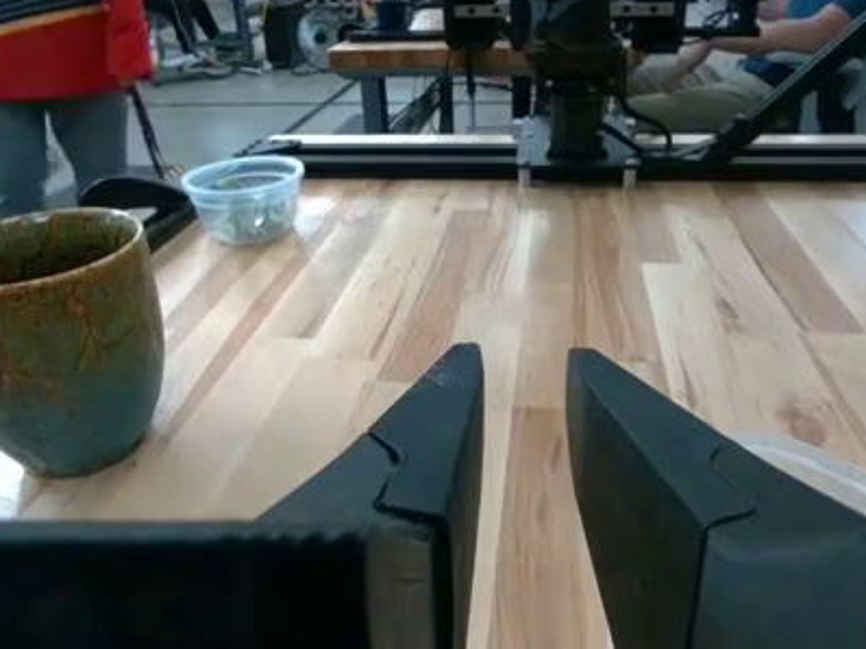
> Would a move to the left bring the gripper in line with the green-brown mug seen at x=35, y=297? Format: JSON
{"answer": true}
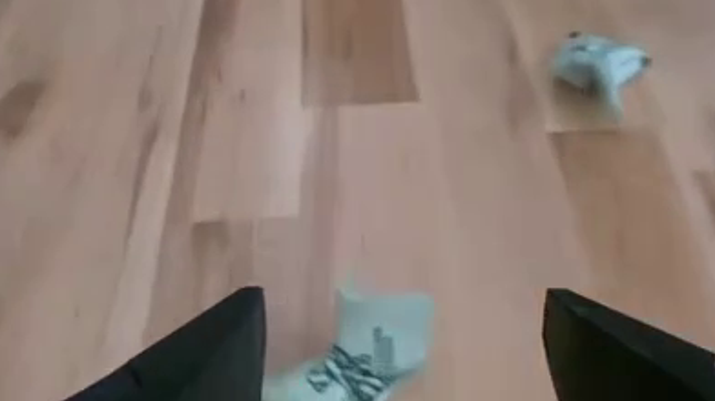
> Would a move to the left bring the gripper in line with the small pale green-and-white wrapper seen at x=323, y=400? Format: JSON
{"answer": true}
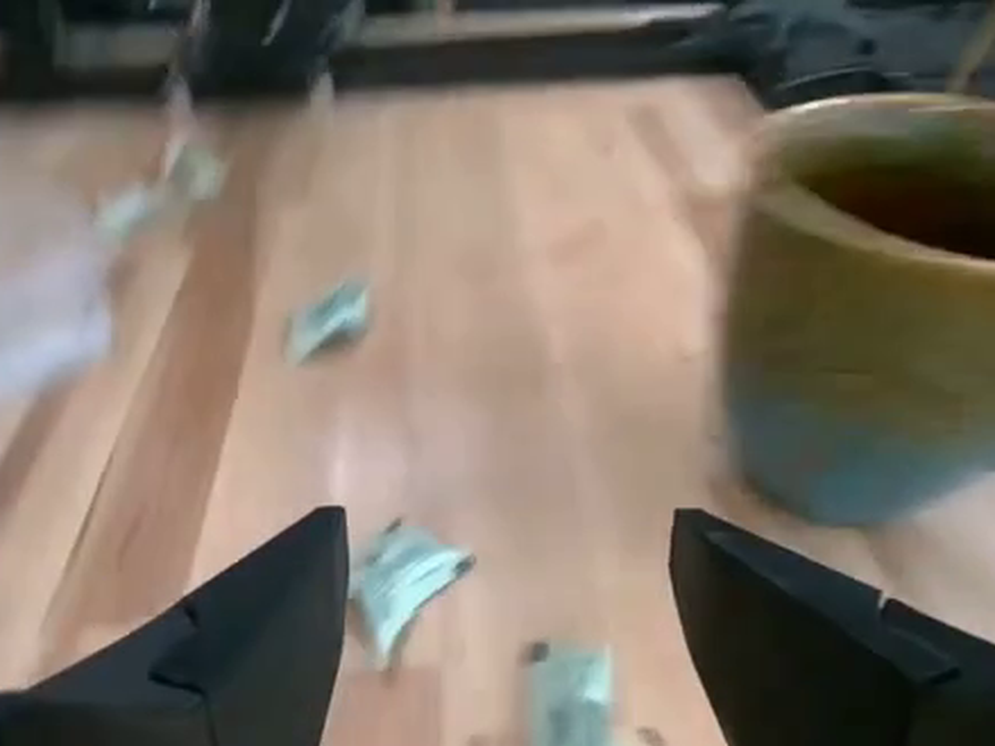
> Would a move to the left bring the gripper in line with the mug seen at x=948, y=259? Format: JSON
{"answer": false}
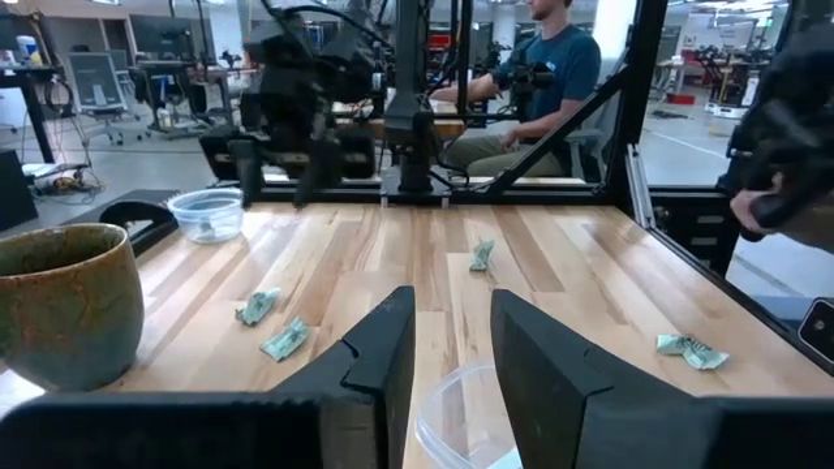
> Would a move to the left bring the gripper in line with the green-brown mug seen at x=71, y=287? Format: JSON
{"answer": true}
